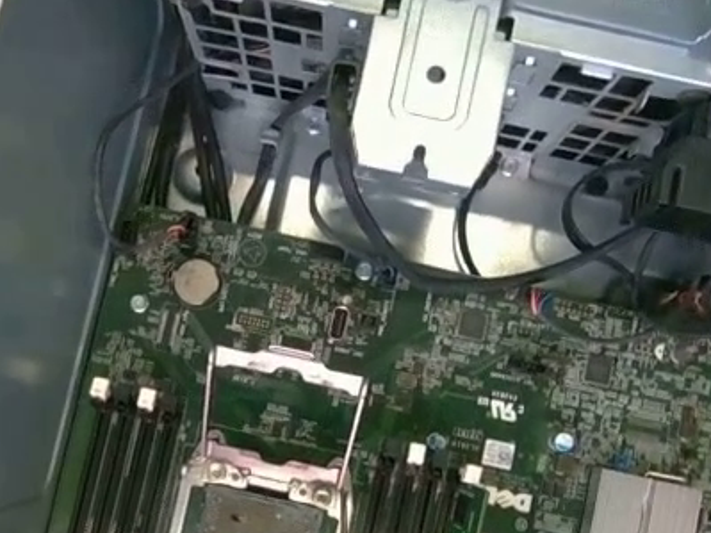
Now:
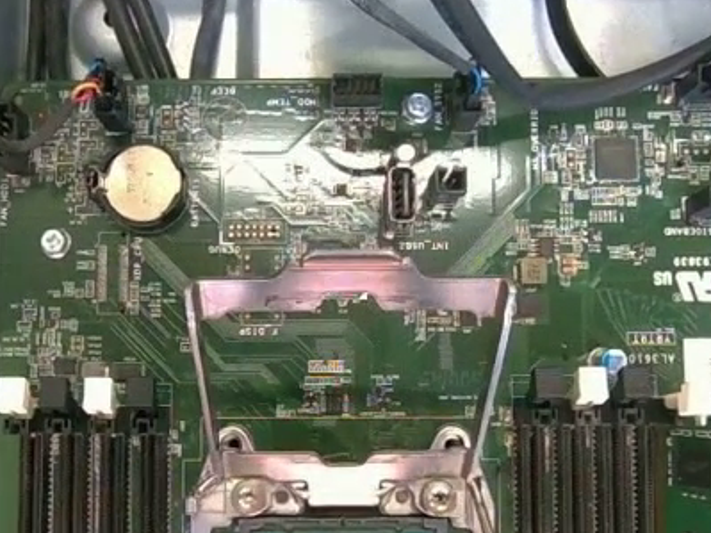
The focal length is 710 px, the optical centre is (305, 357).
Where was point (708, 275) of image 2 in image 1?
[510, 405]
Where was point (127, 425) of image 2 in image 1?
[158, 417]
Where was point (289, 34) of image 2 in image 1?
[303, 202]
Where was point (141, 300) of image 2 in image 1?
[181, 347]
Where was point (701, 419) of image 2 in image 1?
[469, 485]
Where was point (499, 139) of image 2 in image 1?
[407, 300]
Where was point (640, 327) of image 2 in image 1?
[463, 426]
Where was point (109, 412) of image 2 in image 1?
[150, 409]
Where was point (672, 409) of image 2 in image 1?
[460, 476]
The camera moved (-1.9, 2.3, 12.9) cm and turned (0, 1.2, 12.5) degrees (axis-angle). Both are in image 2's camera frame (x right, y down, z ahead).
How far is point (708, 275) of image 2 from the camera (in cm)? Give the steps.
In image 1: (510, 405)
Lens distortion: small
Without the rotation = (510, 405) rotated by (0, -1.2, -12.5) degrees = (500, 361)
Shift in x = 500 - 708 = -208 px
Pixels from centre = 500 - 305 = 195 px
Depth = (focal length · move right - pixels from centre · move ahead) / shift = (710 · (-1.9) - 195 · 12.9) / (-208) = (-1349 - 2515.5) / (-208) = -3864.5 / (-208) = 18.6 cm
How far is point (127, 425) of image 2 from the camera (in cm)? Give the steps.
In image 1: (158, 417)
Lens distortion: small
Without the rotation = (158, 417) rotated by (0, -1.2, -12.5) degrees = (159, 449)
Shift in x = 159 - 127 = 32 px
Pixels from centre = 159 - 305 = -146 px
Depth = (focal length · move right - pixels from centre · move ahead) / shift = (710 · (-1.9) - (-146) · 12.9) / 32 = (-1349 - (-1883.4)) / 32 = 534.4 / 32 = 16.7 cm
